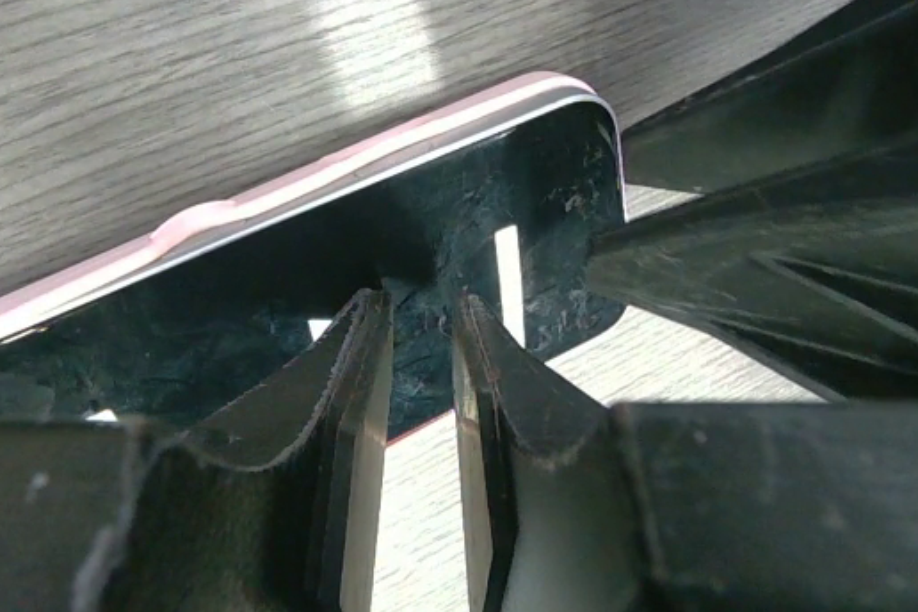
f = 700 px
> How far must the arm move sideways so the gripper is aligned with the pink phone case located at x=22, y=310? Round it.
7 centimetres to the left
